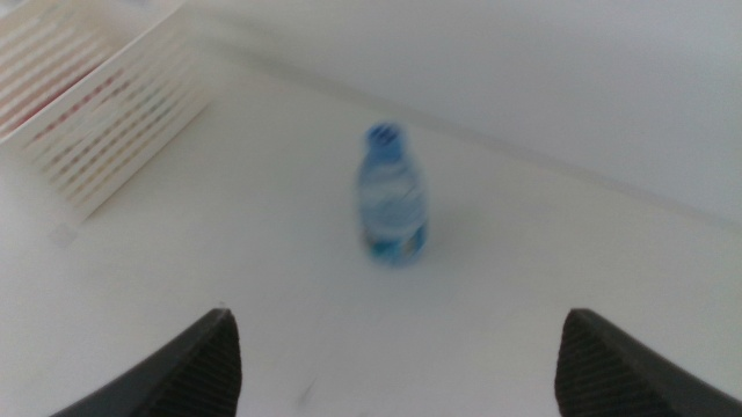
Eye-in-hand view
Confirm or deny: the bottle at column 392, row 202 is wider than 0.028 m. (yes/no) yes
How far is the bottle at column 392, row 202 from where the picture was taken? Approximately 0.459 m.
